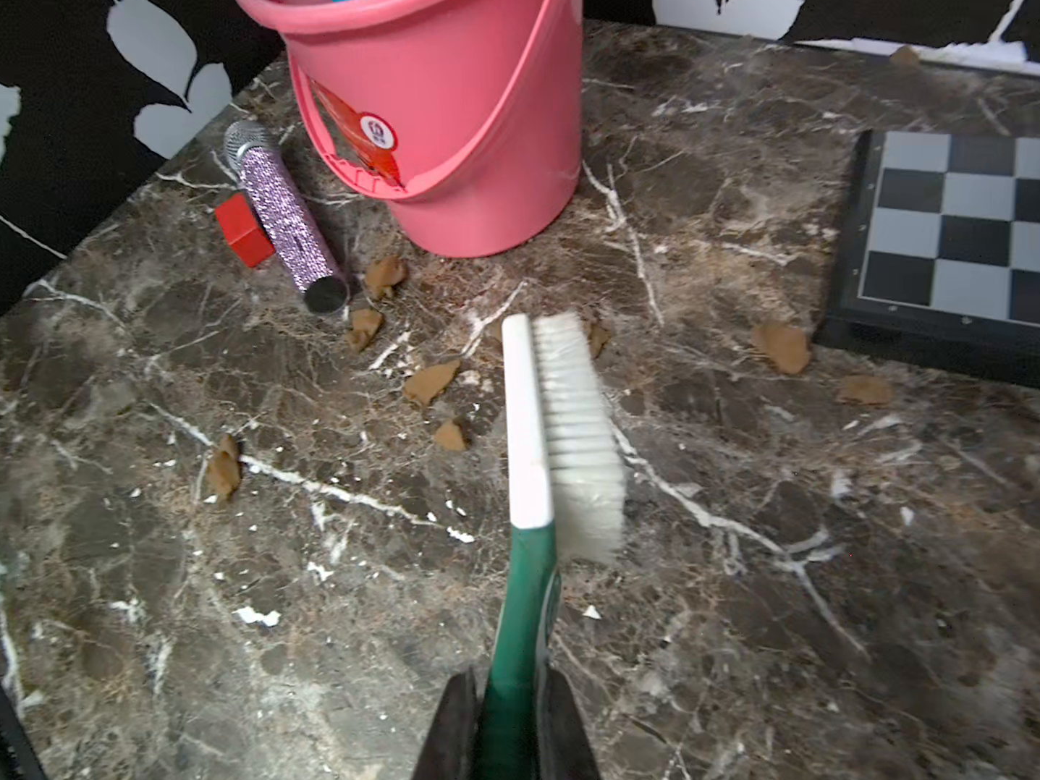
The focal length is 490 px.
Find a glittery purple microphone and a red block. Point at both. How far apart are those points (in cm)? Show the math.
Glittery purple microphone: pixel (253, 150), depth ≈ 44.5 cm
Red block: pixel (248, 241), depth ≈ 42.6 cm
Offset across the image ≈ 8.4 cm
Depth offset = 44.5 - 42.6 = 1.9 cm
Total distance = √(offset across the image² + depth offset²) = √(8.4² + 1.9²) = 8.6 cm
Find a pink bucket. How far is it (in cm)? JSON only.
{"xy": [441, 66], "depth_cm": 24.9}
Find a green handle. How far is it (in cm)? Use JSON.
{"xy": [504, 762], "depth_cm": 7.7}
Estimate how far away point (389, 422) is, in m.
0.339
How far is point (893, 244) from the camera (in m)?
0.276
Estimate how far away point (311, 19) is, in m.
0.227
